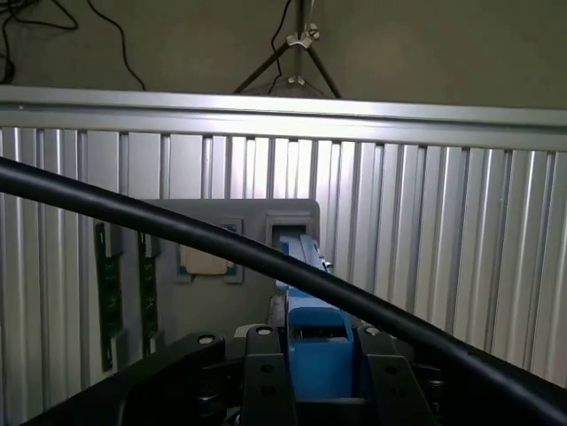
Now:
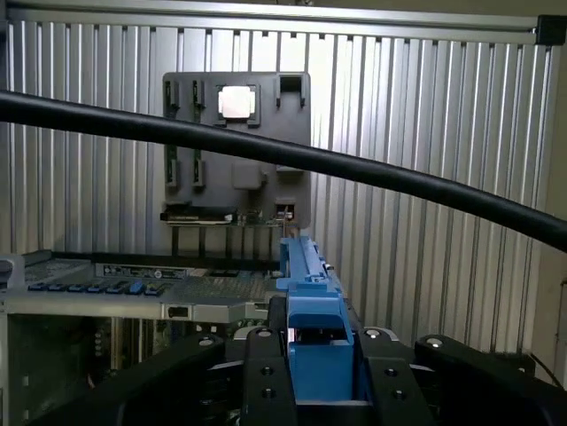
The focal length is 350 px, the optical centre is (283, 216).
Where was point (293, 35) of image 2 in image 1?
[293, 140]
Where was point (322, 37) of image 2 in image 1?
[334, 144]
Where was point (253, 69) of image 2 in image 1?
[233, 194]
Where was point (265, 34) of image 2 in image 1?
[251, 139]
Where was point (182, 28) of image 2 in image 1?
[126, 132]
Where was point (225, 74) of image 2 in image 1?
[190, 203]
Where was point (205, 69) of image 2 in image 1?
[161, 193]
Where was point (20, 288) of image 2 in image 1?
out of view
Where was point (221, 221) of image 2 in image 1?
out of view
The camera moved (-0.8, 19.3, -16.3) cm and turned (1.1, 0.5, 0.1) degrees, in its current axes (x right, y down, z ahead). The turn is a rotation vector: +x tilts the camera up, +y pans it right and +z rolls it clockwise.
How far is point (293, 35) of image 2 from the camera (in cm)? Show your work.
Same point in image 1: (293, 140)
Lens distortion: small
With the camera's turn undone = (293, 140) rotated by (-1.1, -0.5, -0.1) degrees = (290, 147)
Parallax in y = 147 − 35 = 112 px
Pixels from centre = 147 − 216 = -69 px
Depth = (focal length × move down − pixels from centre × move ahead) ÷ parallax = (350 × 19.3 − (-69) × (-16.3)) ÷ 112 = (6755 − 1124.7) ÷ 112 = 5630.3 ÷ 112 = 50.3 cm
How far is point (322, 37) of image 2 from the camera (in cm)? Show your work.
Same point in image 1: (334, 144)
Lens distortion: small
With the camera's turn undone = (334, 144) rotated by (-1.1, -0.5, -0.1) degrees = (331, 151)
Parallax in y = 151 − 37 = 114 px
Pixels from centre = 151 − 216 = -65 px
Depth = (focal length × move down − pixels from centre × move ahead) ÷ parallax = (350 × 19.3 − (-65) × (-16.3)) ÷ 114 = (6755 − 1059.5) ÷ 114 = 5695.5 ÷ 114 = 50.0 cm
